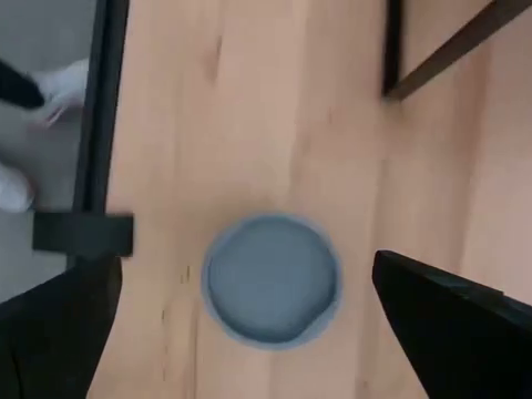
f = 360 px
open gripper how much for the eighth can seen at (x=272, y=276) in millimeters?
=> around 64 mm
what is distance of the eighth can seen at (x=272, y=276) to the camera
Give it in millimeters.
=> around 170 mm
